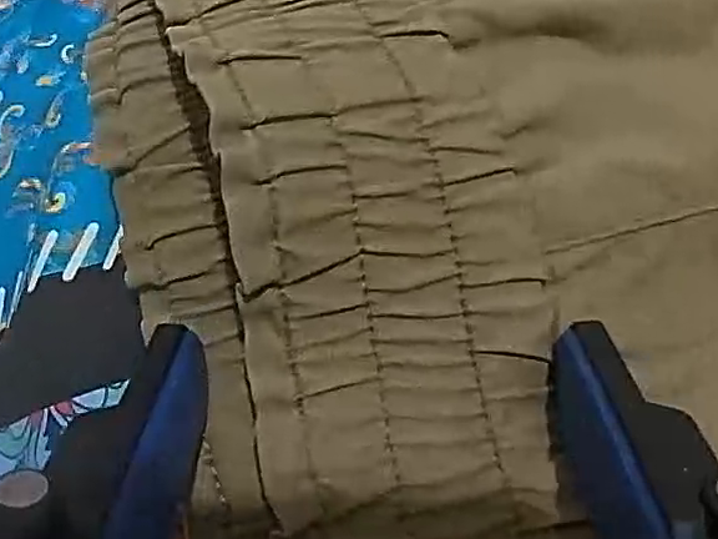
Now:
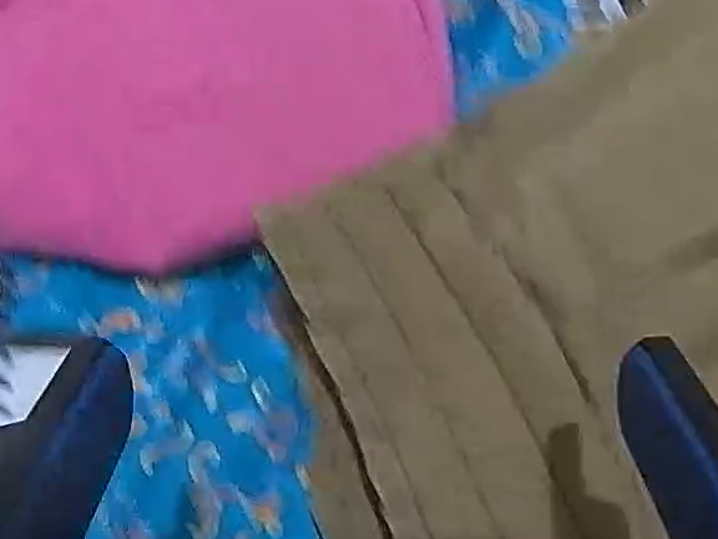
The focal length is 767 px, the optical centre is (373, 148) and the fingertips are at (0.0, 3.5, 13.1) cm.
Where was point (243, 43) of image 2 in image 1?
out of view
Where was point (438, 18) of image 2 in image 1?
out of view
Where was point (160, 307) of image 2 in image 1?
out of view
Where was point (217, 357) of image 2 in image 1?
[35, 38]
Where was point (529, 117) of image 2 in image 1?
out of view
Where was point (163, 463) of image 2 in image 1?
out of view
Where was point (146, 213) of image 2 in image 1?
out of view
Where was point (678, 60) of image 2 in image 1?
out of view
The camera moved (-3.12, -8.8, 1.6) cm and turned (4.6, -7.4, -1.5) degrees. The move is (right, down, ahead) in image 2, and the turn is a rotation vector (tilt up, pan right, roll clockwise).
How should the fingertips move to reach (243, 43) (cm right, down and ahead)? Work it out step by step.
Match in image 1: out of view, so can't triangulate
Depth ≈ 29.0 cm
Right of the camera = (x - centre x) · depth / focal length = (243 - 373) · 29.0 / 767 = -4.9 cm
Down from the camera = (y - centre y) · depth / focal length = (43 - 148) · 29.0 / 767 = -4.0 cm
From the fingertips = (right, down, depth) - fingertips = (-4.9, -4.0, 29.0) - (0.0, 3.5, 13.1) = (-4.9, -7.5, 15.9) cm
Between the fingers? no
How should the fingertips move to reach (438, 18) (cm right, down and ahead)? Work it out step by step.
Match in image 1: out of view, so can't triangulate
Depth ≈ 27.0 cm
Right of the camera = (x - centre x) · depth / focal length = (438 - 373) · 27.0 / 767 = 2.3 cm
Down from the camera = (y - centre y) · depth / focal length = (18 - 148) · 27.0 / 767 = -4.6 cm
From the fingertips = (right, down, depth) - fingertips = (2.3, -4.6, 27.0) - (0.0, 3.5, 13.1) = (2.3, -8.1, 13.9) cm
Between the fingers? no
